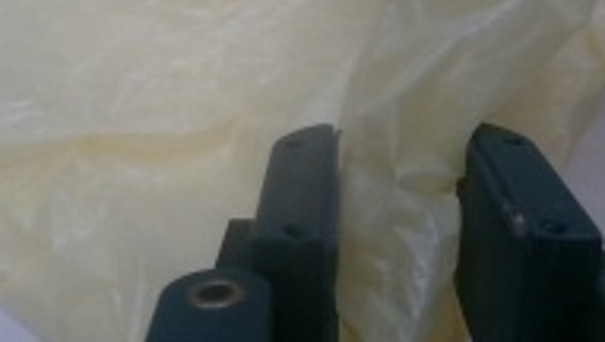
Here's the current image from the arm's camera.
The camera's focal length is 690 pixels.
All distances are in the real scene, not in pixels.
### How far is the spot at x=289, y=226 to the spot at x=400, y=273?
0.8 in

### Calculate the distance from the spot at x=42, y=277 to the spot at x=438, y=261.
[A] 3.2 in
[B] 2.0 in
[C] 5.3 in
[A]

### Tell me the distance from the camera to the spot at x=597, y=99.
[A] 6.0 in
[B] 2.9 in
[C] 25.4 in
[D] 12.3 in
[A]

